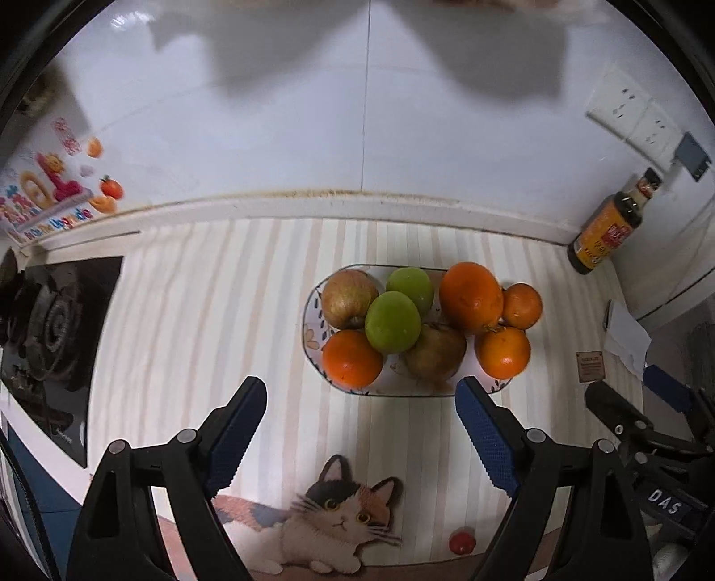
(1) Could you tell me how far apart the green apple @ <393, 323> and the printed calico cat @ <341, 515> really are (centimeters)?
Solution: 22.4
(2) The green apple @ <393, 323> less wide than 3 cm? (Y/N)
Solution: N
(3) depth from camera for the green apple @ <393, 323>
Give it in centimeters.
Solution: 24.4
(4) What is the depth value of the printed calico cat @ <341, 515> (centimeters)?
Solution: 24.0
